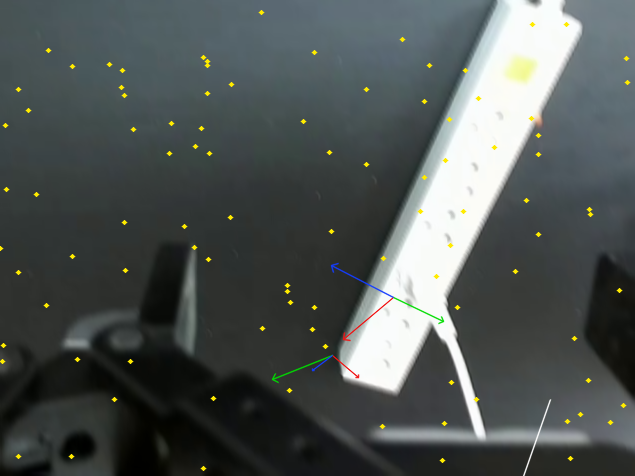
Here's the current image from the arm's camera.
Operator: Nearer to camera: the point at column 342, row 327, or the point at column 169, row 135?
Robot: Should be the point at column 169, row 135.
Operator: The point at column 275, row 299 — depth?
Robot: Looks like 25.0 inches.
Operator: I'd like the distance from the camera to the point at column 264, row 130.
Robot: The point at column 264, row 130 sits about 22.0 inches away.
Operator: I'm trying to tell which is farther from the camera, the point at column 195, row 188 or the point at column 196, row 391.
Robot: The point at column 195, row 188, it's more distant.
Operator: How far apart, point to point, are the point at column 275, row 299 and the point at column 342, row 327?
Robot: Around 2.5 inches.
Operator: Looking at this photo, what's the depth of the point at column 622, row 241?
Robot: Somewhere near 24.5 inches.
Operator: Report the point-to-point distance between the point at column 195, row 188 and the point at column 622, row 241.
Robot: Approximately 13.7 inches.
